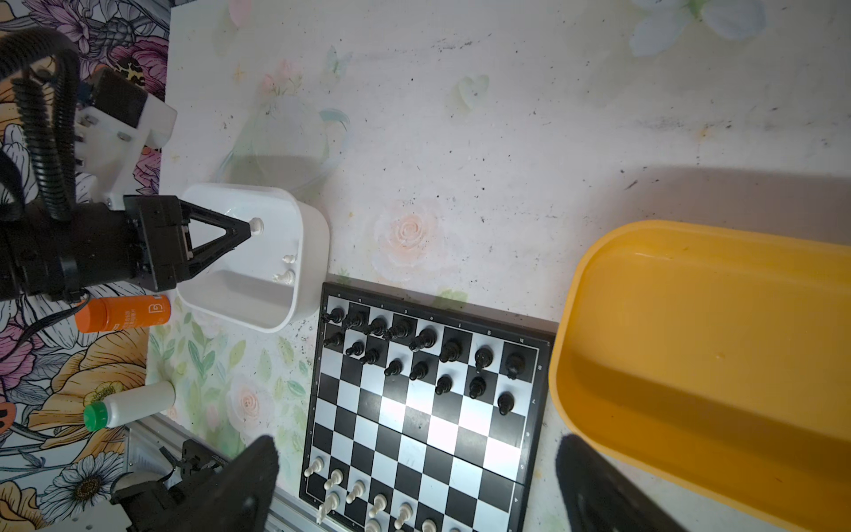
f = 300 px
Input: What is the lateral distance, with direction, from the gripper tips to the yellow plastic tray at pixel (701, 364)? Answer in a sentence.
Output: The horizontal offset in the image from the tool tip to the yellow plastic tray is 23.8 cm to the right.
Input: Hey, is the board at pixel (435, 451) within 60 cm of your fingertips right now? Yes or no?
Output: yes
